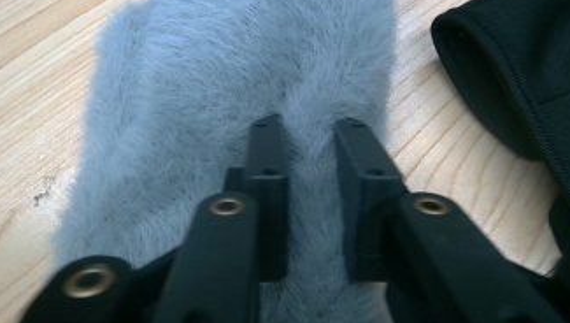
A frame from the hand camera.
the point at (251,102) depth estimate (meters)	0.11
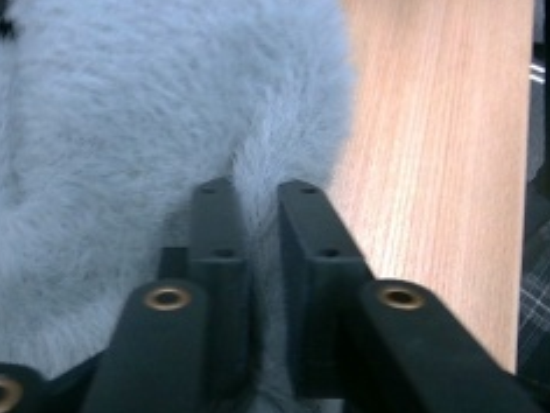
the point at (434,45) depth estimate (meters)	0.22
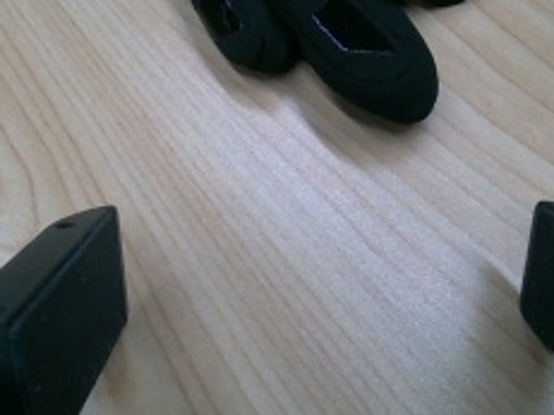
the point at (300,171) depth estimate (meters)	0.12
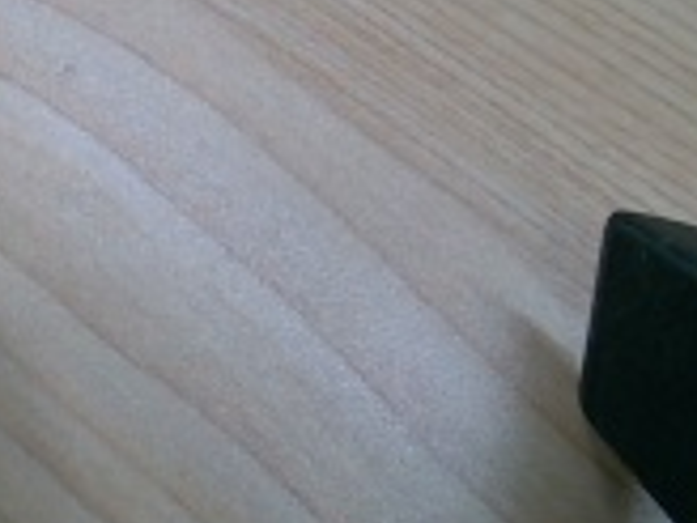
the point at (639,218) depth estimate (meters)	0.10
